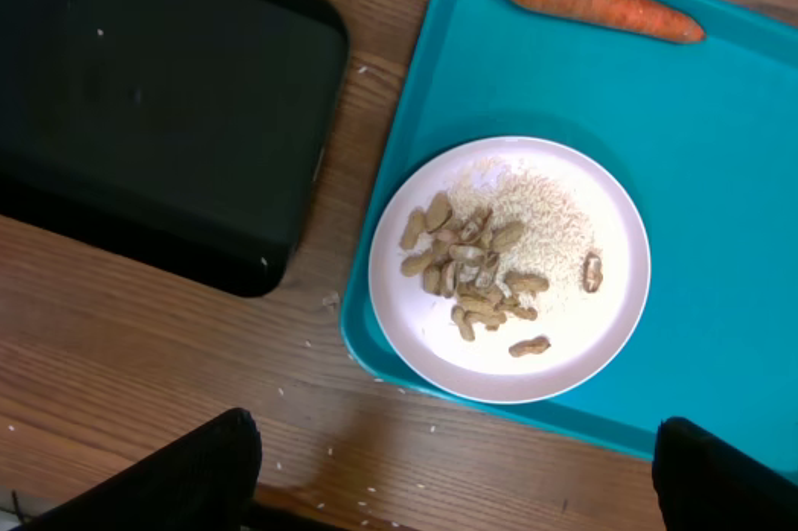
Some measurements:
Query: is the carrot left of the jaws
Write 1 for yes and 0 for no.
Result: 0
Query: Forward distance along the gripper's axis, fingertips to the white plate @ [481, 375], in cm?
Result: 21.9
Query: Is it a move to the right to line the TCP up with the white plate? Write 1 for yes and 0 for no.
Result: 1
Query: In the wrist cam view, is the carrot up or down from where the gripper points, and by how much, in cm?
Result: 7.2 up
Query: distance from camera to the carrot, in cm?
Result: 28.7
